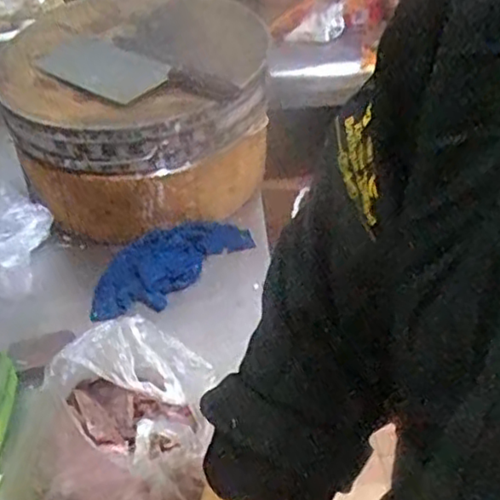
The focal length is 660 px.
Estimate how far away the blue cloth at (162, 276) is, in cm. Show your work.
Endpoints: (91, 322), (232, 223)
True size ≈ 24.4 cm
Size in pixels = √((232 - 91)² + (322 - 223)²) = 172 px
Depth = focal length · true size / size in pixels = 660 · 24.4 / 172 = 93.6 cm
